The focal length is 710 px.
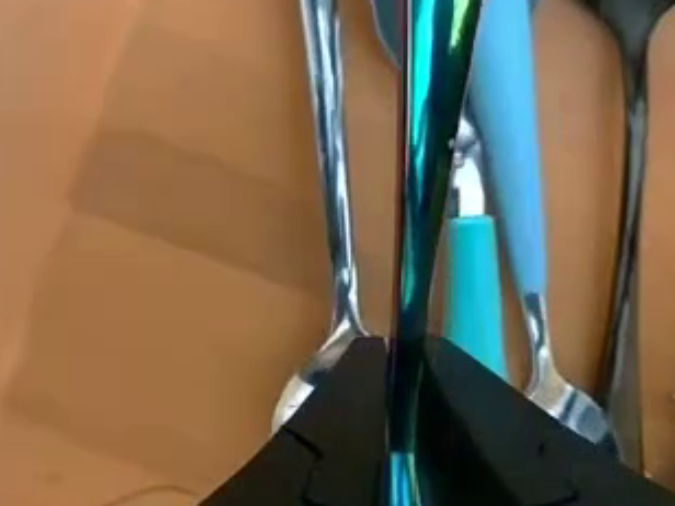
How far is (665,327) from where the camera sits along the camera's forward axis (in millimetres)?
188

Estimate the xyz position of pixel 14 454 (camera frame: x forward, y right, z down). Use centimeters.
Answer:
(16.9, -7.6, 4.8)

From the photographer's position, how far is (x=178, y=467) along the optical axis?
0.17 m

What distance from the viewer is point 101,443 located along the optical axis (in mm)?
171

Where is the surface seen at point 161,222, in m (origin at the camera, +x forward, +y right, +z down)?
(0.163, -0.040, -0.007)

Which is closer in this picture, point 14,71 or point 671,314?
point 14,71

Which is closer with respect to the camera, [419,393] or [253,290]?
[419,393]

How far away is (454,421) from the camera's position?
0.08 meters

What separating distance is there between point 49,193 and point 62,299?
0.02 m

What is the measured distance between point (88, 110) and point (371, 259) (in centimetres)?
7.1

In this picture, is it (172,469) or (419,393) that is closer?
(419,393)

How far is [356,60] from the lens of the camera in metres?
0.16

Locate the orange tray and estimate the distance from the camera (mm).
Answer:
(110, 152), 158 mm

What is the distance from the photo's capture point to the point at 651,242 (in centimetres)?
18.3

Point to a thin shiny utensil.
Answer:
(419, 128)

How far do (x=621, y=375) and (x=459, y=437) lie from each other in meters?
0.12

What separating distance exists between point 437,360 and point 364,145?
0.08 meters

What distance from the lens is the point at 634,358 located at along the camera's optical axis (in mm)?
185

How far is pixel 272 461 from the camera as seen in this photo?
69 mm
